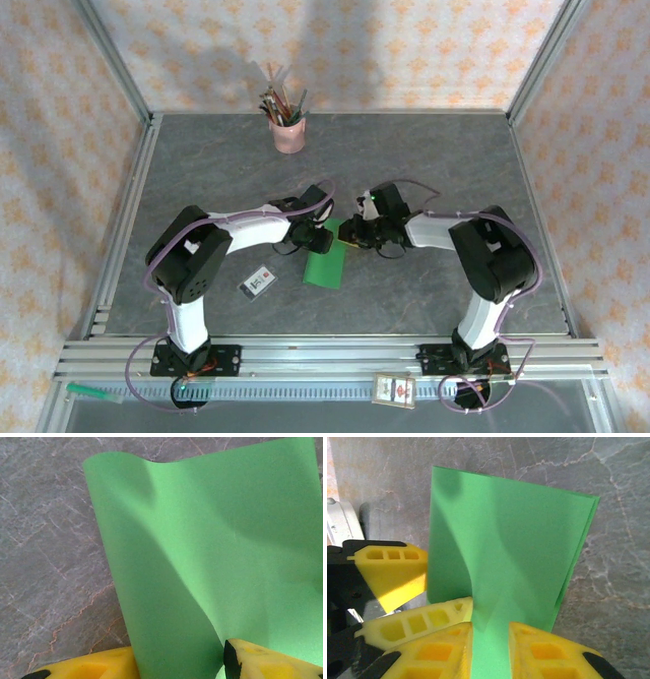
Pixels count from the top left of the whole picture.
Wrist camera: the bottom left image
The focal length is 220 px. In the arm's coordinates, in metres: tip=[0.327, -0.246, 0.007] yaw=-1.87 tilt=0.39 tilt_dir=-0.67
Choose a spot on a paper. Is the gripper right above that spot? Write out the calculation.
Paper: pixel (223, 547)
Where the gripper would land: (178, 650)
Offset right in the picture ≈ 0.018 m
Offset up in the picture ≈ 0.043 m
Picture right, in the arm's axes = (cos(yaw), sin(yaw)) = (cos(-1.87), sin(-1.87)) = (-0.295, -0.956)
Picture up, in the arm's axes = (-sin(yaw), cos(yaw)) = (0.956, -0.295)
Move = offset right × picture right + offset up × picture up = 0.018 × (-0.295, -0.956) + 0.043 × (0.956, -0.295) = (0.036, -0.030) m
Goal = tip + move = (0.327, -0.246) + (0.036, -0.030) = (0.363, -0.276) m
Length of the move = √(0.036² + (-0.030)²) = 0.047 m
Lined up (within 0.02 m)? 0.047 ≥ 0.02, so no
